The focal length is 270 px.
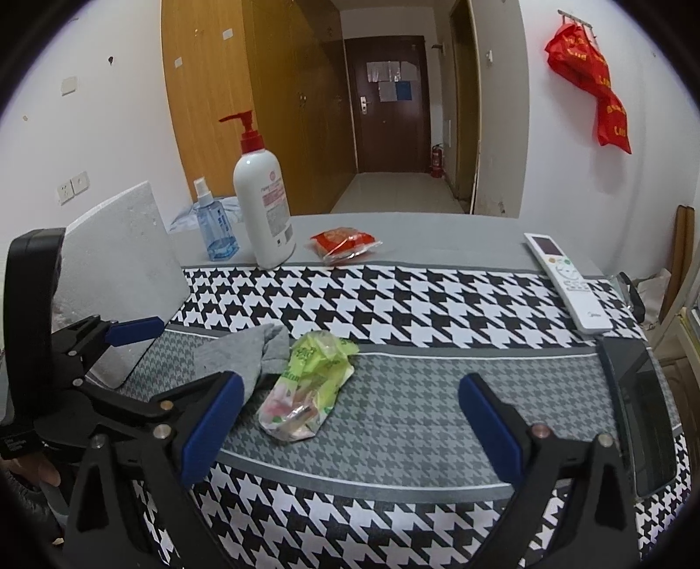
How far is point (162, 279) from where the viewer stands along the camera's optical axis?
254 mm

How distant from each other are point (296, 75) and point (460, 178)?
1774 millimetres

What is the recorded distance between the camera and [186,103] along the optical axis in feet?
3.224

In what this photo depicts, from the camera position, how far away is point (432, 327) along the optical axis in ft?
0.743

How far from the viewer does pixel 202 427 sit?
0.070 meters

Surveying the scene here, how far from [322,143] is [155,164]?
1431 mm

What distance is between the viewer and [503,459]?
6.4 cm

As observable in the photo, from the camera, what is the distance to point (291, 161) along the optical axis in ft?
4.970

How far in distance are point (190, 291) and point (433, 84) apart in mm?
3671

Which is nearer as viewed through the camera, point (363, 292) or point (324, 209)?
point (363, 292)

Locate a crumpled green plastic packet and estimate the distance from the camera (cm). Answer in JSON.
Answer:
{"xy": [306, 385], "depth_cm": 15.8}

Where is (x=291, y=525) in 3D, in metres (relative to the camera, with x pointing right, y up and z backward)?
(-0.035, -0.134, -0.113)

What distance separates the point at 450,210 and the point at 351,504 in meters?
2.475

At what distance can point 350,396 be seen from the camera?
0.600 feet

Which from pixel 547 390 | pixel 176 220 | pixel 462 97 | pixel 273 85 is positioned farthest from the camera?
pixel 462 97

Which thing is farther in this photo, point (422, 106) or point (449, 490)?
point (422, 106)

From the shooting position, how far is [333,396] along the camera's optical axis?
0.563 feet

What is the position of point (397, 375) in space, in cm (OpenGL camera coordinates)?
(3.5, -5.8, -19.3)
